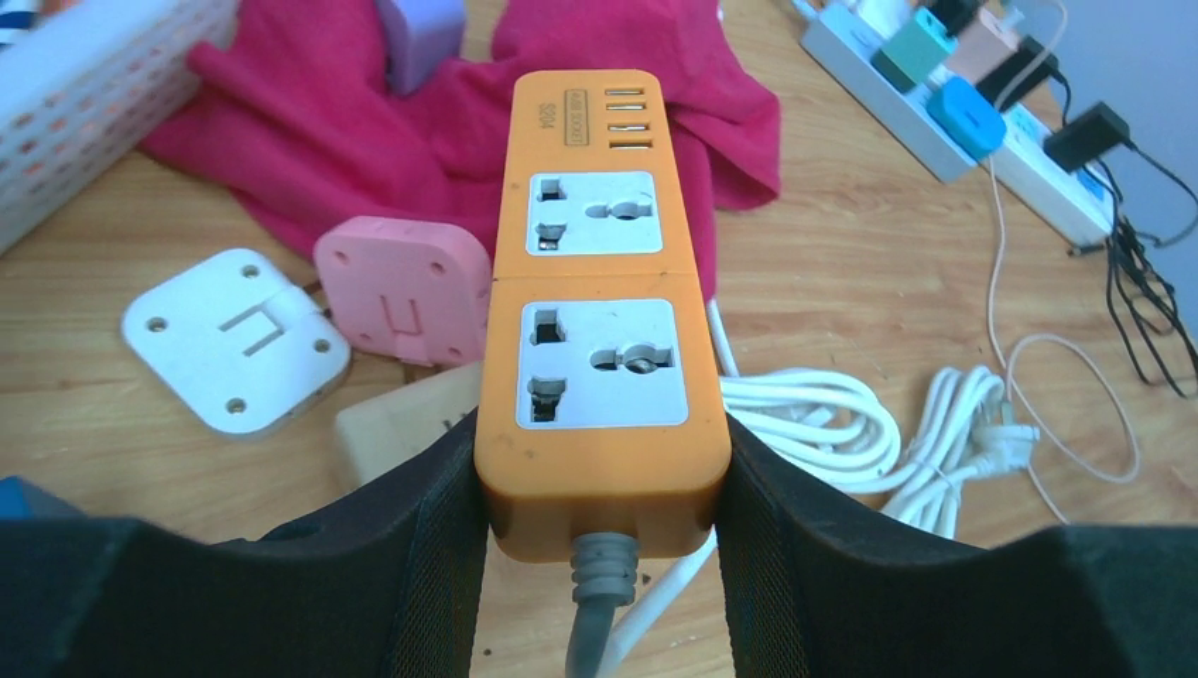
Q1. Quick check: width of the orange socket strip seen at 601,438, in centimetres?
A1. 4.7 cm

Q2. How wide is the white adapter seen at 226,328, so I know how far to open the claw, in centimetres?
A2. 6.7 cm

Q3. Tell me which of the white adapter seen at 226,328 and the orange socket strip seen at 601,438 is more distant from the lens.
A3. The white adapter

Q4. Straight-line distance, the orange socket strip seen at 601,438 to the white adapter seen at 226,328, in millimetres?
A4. 177 mm

